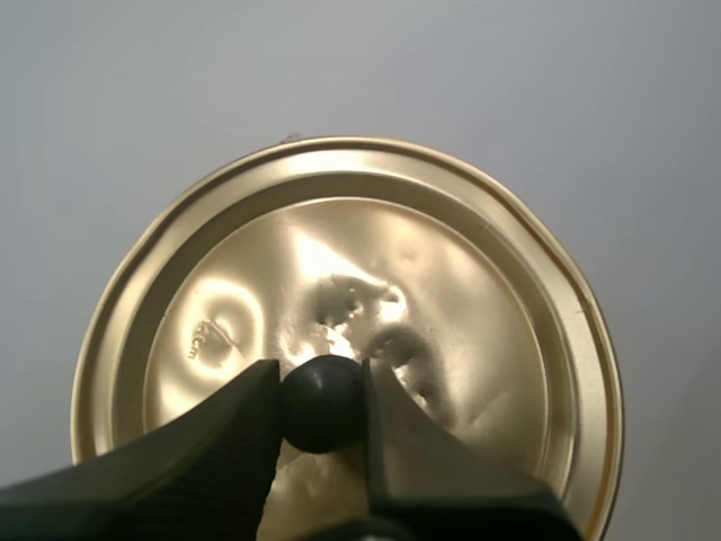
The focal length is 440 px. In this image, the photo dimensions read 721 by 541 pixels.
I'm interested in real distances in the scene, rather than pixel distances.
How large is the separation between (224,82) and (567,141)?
20.8cm

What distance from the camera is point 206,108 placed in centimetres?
26.1

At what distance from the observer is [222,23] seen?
0.882ft

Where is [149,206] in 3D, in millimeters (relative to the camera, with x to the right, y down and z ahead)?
(-127, -36, 253)

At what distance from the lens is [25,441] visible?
0.803ft

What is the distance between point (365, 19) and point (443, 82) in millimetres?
62

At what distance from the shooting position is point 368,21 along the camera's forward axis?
0.265 m

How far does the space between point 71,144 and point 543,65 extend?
287 millimetres

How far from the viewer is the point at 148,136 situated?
0.851 feet

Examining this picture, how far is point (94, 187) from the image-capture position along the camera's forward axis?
25.6 centimetres

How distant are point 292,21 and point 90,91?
130mm

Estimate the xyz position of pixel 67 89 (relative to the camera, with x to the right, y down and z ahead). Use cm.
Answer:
(-18.5, -11.0, 26.6)

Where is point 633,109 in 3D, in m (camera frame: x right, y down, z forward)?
(0.161, -0.097, 0.263)

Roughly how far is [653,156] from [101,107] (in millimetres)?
331

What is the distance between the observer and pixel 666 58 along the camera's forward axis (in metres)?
0.264

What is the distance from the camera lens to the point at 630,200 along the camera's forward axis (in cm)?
24.8

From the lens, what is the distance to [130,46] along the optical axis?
268 millimetres

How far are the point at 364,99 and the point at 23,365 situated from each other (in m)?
0.251
